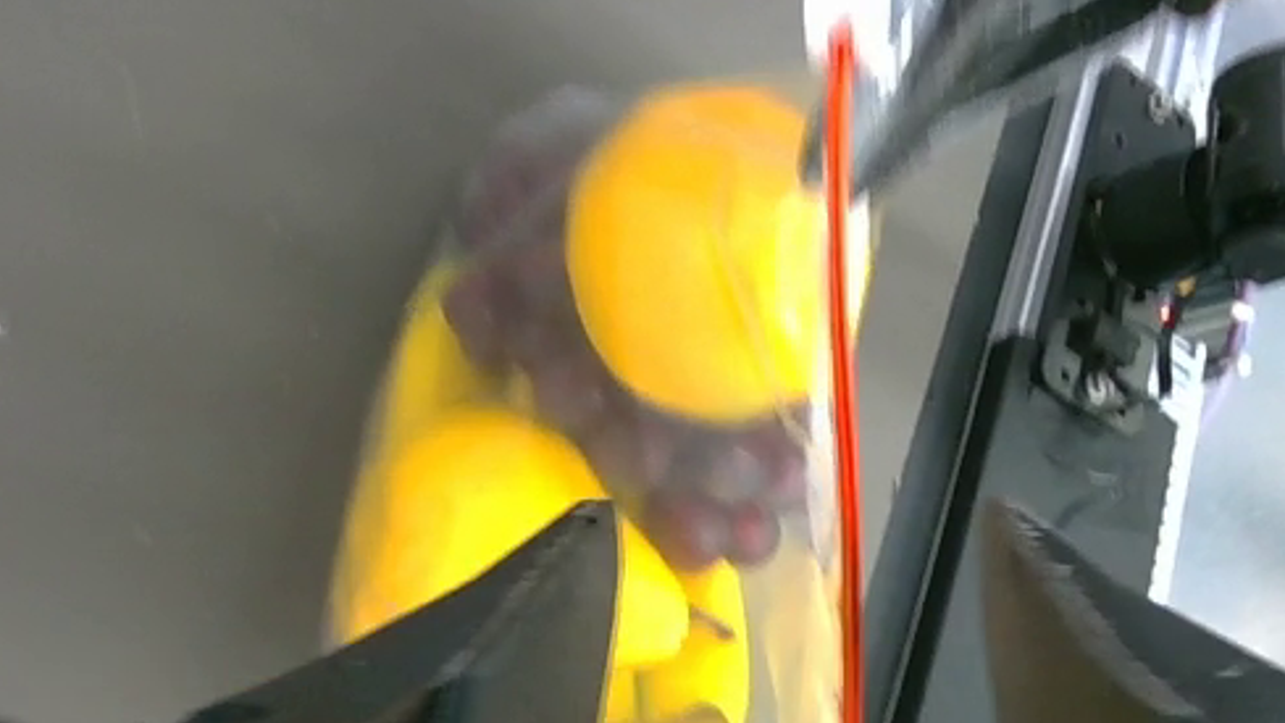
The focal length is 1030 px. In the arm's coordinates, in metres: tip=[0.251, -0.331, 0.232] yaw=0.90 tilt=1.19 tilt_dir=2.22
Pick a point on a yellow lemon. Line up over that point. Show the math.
Yellow lemon: at (479, 482)
Going straight down, the gripper lands at: (459, 596)
Error right in the image ≈ -0.016 m
Error up in the image ≈ 0.023 m
Image right, in the arm's axes = (cos(yaw), sin(yaw)) = (cos(0.90), sin(0.90)) = (0.622, 0.783)
Image up, in the arm's axes = (-sin(yaw), cos(yaw)) = (-0.783, 0.622)
Move = error right × image right + error up × image up = -0.016 × (0.622, 0.783) + 0.023 × (-0.783, 0.622) = (-0.028, 0.002) m
Target = tip + move = (0.251, -0.331) + (-0.028, 0.002) = (0.223, -0.329) m
Distance to move = √((-0.028)² + 0.002²) = 0.028 m
Lined up before the move (within 0.02 m)? 0.028 ≥ 0.02, so no
